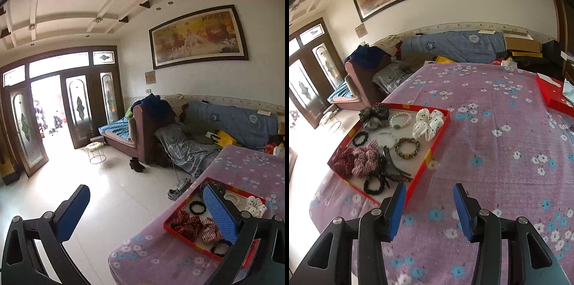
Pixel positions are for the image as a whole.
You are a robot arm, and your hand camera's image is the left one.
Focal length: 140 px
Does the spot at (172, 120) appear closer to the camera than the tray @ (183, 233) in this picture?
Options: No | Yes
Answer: No
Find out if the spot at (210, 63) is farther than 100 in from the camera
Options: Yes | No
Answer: No
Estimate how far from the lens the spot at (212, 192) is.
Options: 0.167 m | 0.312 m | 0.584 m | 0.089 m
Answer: 0.089 m
